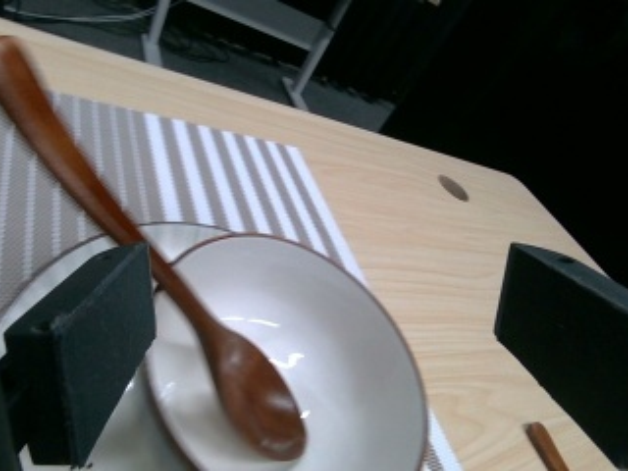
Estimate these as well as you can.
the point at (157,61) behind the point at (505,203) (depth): 112.0 centimetres
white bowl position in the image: (344,354)
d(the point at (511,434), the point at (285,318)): 20.6 centimetres
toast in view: no
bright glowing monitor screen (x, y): no bright glowing monitor screen visible
